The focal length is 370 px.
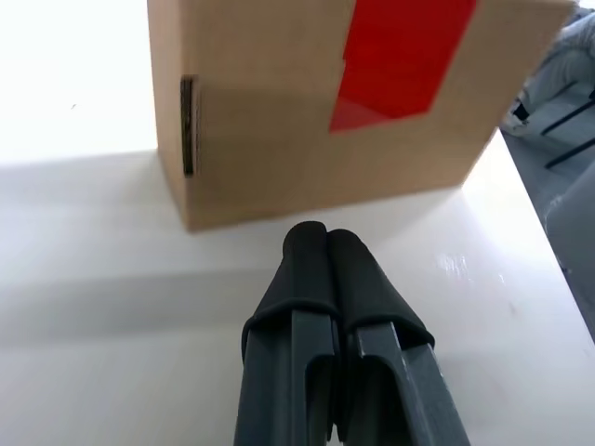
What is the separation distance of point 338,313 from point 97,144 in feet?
0.47

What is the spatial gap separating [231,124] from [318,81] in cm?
2.7

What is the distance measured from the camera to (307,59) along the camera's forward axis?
0.314 feet

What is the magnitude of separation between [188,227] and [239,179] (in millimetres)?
27

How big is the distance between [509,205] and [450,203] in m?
0.03

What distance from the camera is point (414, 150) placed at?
0.14 m

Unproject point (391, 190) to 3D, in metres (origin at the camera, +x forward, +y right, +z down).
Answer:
(0.157, 0.041, -0.015)

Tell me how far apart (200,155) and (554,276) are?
14.1 cm

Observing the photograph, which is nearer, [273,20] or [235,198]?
[273,20]

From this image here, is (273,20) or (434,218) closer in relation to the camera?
(273,20)

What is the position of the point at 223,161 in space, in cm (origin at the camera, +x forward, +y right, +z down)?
(10.9, -2.2, -1.9)

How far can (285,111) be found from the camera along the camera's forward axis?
0.10 metres

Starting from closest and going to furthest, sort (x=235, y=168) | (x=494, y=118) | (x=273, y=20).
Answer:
(x=273, y=20) → (x=235, y=168) → (x=494, y=118)

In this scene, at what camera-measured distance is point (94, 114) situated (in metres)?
0.18

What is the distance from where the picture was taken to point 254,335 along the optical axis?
64 millimetres

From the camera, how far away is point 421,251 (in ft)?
0.47

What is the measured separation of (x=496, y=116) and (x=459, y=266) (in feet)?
0.21

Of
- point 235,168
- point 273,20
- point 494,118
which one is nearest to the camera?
point 273,20

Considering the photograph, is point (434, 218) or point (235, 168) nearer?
point (235, 168)

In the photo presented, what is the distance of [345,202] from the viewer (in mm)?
149

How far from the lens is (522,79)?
0.14 meters

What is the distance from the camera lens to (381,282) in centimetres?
7.3

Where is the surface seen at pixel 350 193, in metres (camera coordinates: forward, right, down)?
(0.147, 0.021, -0.012)
